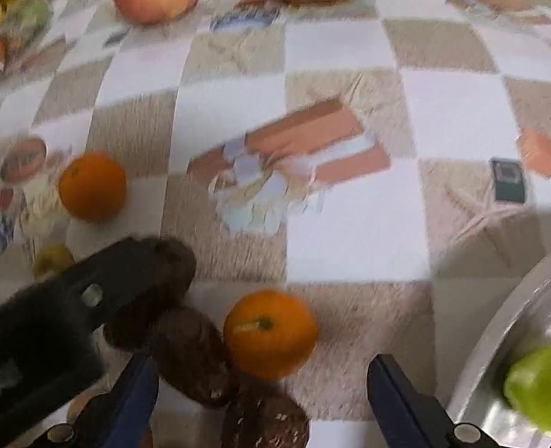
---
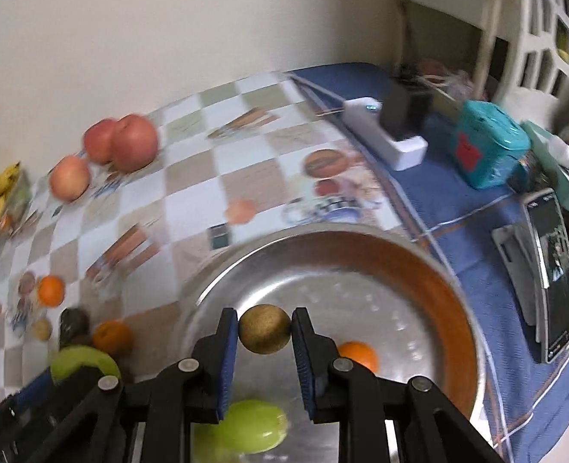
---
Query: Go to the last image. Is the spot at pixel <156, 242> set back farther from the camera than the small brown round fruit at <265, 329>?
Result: Yes
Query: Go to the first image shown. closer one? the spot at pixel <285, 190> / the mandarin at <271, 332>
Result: The mandarin at <271, 332>
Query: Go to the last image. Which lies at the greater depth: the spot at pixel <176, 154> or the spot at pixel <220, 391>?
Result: The spot at pixel <176, 154>
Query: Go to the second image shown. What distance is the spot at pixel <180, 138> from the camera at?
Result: About 0.355 m
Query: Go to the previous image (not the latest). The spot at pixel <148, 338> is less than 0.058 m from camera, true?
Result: No
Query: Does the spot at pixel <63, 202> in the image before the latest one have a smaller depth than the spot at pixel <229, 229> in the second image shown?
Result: Yes
